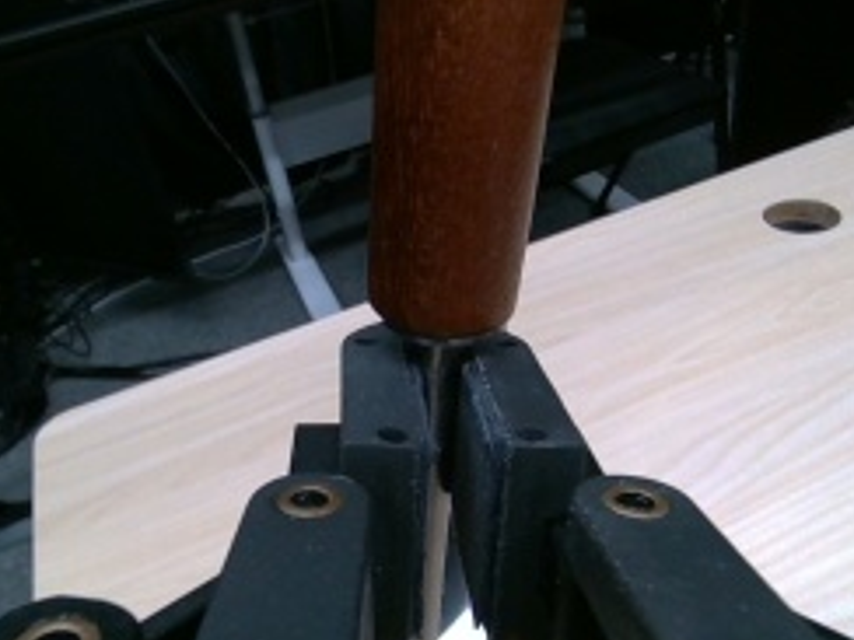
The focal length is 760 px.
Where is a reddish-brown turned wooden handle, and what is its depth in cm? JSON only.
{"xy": [467, 19], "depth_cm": 8.0}
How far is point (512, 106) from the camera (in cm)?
8.5
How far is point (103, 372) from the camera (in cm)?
165.6
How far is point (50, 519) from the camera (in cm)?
43.8
